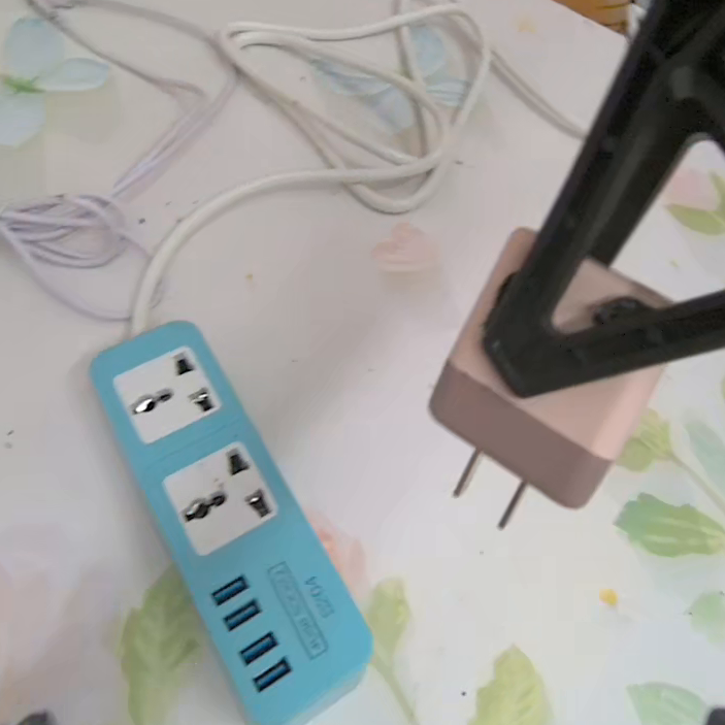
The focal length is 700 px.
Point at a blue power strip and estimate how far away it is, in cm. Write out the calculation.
Location: (275, 607)
Edge pixels: (148, 332), (323, 707)
Span in pixels = √((323 − 148)² + (707 − 332)²) = 414 px
Physical span ≈ 16.1 cm
Depth = focal length × physical span / span in pixels = 700 × 16.1 / 414 = 27.2 cm
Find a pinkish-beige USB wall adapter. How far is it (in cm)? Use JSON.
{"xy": [557, 436], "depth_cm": 14.5}
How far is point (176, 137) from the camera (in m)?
0.41
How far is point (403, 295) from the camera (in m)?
0.38
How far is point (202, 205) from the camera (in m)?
0.38
